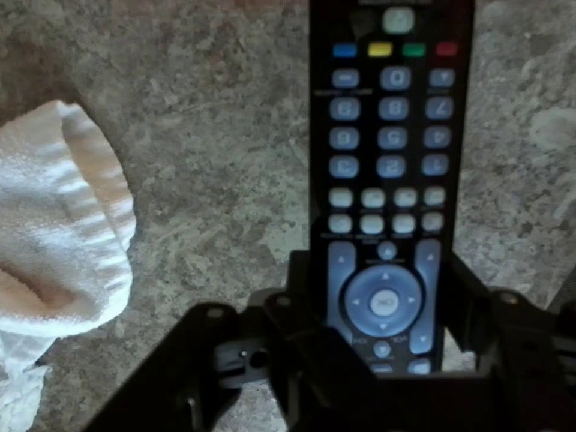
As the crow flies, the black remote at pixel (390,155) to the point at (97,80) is 15 cm.
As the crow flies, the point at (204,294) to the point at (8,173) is 11 cm.
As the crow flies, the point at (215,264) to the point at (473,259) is 14 cm.
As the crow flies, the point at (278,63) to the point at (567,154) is 14 cm.
